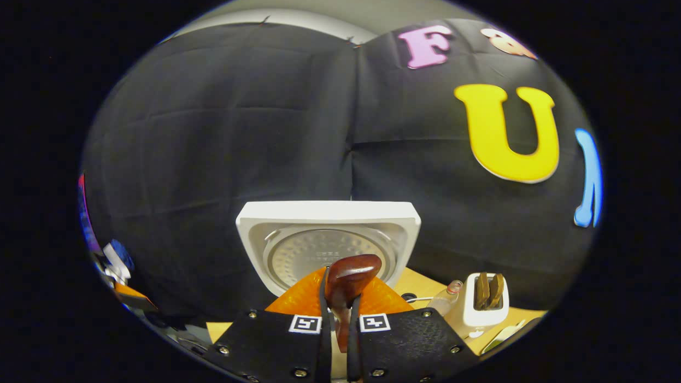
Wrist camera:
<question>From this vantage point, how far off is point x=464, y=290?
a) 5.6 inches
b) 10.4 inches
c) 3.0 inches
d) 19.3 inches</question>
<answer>b</answer>
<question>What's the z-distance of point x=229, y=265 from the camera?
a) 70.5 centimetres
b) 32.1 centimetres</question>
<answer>a</answer>
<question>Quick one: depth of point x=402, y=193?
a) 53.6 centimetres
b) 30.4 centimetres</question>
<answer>a</answer>
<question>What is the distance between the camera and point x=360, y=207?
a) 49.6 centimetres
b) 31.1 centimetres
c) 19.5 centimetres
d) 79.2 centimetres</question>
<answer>c</answer>
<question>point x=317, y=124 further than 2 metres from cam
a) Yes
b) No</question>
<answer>b</answer>
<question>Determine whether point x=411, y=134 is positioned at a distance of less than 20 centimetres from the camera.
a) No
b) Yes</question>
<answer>a</answer>
